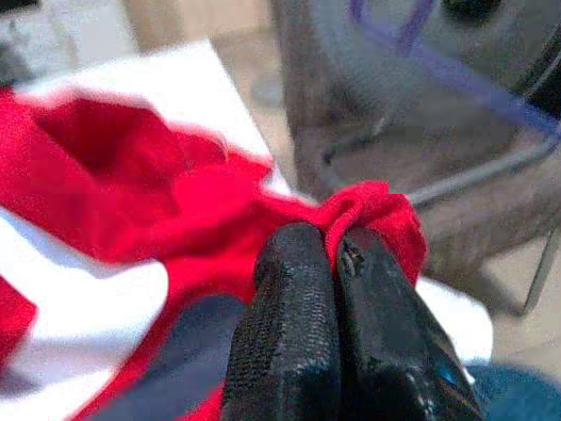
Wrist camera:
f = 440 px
what is distance of the spot at (x=366, y=268) to the camera
[a] 149 millimetres
[b] 70 millimetres
[b] 70 millimetres
what is distance of the spot at (x=448, y=226) to the camera
[a] 1299 millimetres
[b] 685 millimetres
[b] 685 millimetres
what is distance of the spot at (x=144, y=174) to the camera
[a] 466 millimetres
[b] 249 millimetres
[b] 249 millimetres
what is distance of the spot at (x=399, y=237) to the camera
[a] 55 millimetres
[b] 96 millimetres
[c] 32 millimetres
[b] 96 millimetres
what is distance of the spot at (x=379, y=300) to the camera
[a] 109 millimetres
[b] 37 millimetres
[c] 188 millimetres
[d] 64 millimetres
[d] 64 millimetres
what is distance of the spot at (x=3, y=318) to the camera
[a] 155 millimetres
[b] 110 millimetres
[a] 155 millimetres
At what distance from the camera does the spot at (x=127, y=147) appear?
[a] 248 millimetres
[b] 134 millimetres
[a] 248 millimetres
Can you estimate how far the spot at (x=379, y=300) is from the spot at (x=144, y=174)?
[a] 210 millimetres
[b] 351 millimetres
[a] 210 millimetres
